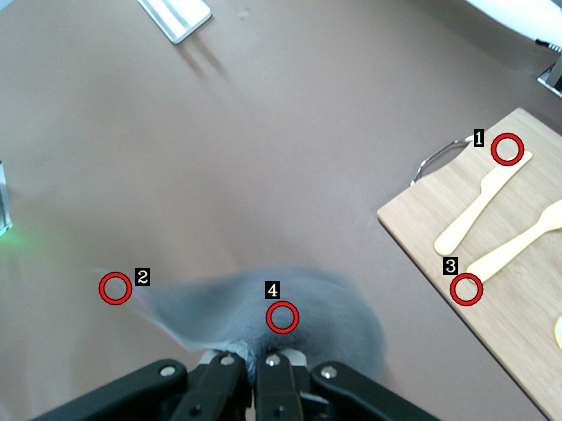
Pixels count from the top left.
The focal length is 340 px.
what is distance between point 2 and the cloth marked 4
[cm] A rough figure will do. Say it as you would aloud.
fifty centimetres
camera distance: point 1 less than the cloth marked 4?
no
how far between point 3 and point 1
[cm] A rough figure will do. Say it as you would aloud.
nineteen centimetres
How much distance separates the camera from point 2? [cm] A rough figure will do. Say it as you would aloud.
fifty-six centimetres
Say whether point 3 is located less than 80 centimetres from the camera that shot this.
yes
